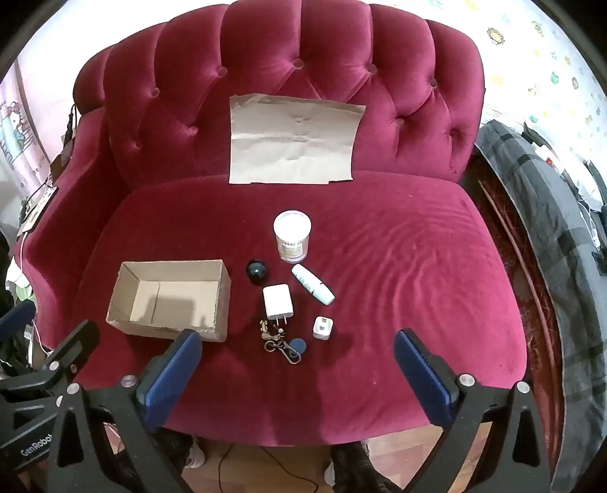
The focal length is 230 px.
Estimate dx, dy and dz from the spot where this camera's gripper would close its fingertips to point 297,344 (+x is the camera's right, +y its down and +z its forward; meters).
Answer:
(-0.005, 0.092, 0.219)

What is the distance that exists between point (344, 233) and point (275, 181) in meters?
0.216

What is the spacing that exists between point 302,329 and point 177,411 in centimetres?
25.6

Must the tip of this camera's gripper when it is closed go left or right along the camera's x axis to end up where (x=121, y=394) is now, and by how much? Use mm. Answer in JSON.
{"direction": "left", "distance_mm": 64}

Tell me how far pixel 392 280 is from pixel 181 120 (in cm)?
61.8

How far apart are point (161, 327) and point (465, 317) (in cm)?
53.9

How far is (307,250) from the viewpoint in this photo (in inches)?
17.40

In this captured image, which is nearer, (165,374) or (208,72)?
(165,374)

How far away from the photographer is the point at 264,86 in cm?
42.1

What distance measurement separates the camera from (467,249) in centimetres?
44.8

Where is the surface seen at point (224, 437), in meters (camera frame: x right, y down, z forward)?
(-0.118, 0.274, 0.274)

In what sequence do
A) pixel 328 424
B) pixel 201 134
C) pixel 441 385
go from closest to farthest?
pixel 441 385 → pixel 328 424 → pixel 201 134

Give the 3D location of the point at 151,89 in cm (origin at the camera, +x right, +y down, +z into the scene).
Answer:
(-38.9, -45.4, 38.7)

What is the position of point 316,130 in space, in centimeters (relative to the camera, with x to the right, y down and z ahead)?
(4.1, -31.7, 49.5)

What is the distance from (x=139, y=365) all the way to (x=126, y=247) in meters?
0.284

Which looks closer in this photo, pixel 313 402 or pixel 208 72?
pixel 313 402

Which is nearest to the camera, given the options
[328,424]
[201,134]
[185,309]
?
[328,424]

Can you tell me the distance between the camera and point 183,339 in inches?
3.67

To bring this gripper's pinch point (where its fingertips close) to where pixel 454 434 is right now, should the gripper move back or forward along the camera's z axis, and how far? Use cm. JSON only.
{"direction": "back", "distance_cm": 8.7}

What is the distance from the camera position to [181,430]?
0.273 m

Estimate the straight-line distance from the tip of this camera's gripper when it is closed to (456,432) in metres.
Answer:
0.099

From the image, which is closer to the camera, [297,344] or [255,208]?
[297,344]

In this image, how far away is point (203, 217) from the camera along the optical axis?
487mm

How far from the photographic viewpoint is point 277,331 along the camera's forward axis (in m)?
0.361

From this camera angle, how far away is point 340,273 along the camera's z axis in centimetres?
41.8

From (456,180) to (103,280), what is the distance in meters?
1.022

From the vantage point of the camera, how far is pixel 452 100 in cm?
40.9
